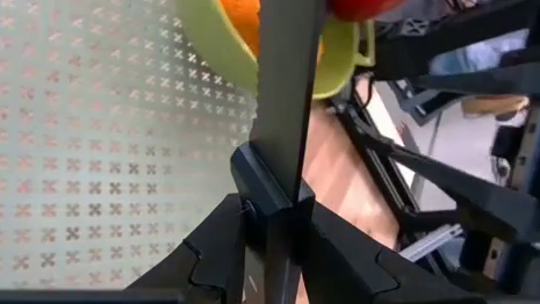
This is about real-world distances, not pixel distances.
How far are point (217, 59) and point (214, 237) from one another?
16.2cm

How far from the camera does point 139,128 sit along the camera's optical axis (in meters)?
0.215

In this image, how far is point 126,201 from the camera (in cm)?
20.0

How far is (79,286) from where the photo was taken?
0.174 meters

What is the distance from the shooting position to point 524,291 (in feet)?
0.751

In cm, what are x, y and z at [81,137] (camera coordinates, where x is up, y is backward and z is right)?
(0.8, -18.8, -9.8)

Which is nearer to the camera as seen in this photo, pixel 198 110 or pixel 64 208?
pixel 64 208

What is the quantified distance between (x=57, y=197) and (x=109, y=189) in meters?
0.027

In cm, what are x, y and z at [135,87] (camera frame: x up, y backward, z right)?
(3.8, -21.8, -8.0)

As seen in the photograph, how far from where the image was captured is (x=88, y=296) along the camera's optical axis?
1.34 inches

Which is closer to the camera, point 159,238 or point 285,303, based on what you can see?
point 285,303

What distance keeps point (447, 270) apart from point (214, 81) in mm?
846

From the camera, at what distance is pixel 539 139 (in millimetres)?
235

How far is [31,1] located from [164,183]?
11.9cm

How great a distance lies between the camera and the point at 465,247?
27.3 centimetres

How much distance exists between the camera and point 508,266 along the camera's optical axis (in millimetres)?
241

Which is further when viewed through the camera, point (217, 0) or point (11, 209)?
point (217, 0)

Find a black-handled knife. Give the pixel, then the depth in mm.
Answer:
(289, 70), 78 mm
